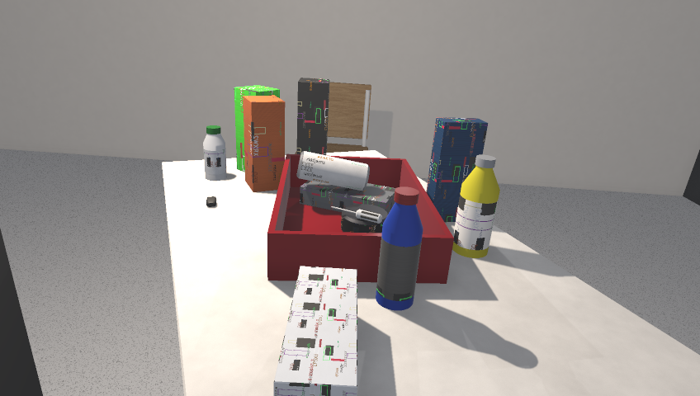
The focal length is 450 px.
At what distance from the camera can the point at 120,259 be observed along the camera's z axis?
2.29 meters

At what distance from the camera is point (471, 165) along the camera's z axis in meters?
0.82

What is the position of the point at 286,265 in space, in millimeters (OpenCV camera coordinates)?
(-90, 95, 626)

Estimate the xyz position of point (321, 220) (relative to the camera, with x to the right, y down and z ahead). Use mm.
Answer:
(-53, 42, 824)

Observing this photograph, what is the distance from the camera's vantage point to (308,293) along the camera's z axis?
0.49m

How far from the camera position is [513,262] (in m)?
0.73

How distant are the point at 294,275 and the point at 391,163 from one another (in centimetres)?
42.1

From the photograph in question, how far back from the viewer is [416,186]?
0.83 metres

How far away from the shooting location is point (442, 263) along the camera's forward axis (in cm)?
64.1

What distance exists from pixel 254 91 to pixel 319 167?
0.864 feet

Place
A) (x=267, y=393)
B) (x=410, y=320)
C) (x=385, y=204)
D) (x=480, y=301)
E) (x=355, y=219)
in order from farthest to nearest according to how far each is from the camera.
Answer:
(x=385, y=204), (x=355, y=219), (x=480, y=301), (x=410, y=320), (x=267, y=393)

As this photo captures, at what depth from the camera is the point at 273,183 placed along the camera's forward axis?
3.125 feet

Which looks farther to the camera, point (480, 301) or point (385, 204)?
point (385, 204)

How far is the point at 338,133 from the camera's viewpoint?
9.419 ft

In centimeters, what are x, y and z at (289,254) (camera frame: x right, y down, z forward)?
(-8.4, 7.9, 62.0)

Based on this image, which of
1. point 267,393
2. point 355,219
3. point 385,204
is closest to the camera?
point 267,393

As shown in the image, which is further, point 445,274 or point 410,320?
point 445,274

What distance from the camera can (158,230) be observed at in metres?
2.62

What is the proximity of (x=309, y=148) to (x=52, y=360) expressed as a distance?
4.395ft

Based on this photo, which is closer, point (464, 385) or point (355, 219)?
point (464, 385)

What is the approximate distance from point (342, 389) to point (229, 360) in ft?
0.55

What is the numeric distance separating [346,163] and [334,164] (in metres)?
0.02

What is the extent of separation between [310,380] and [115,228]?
8.559 feet
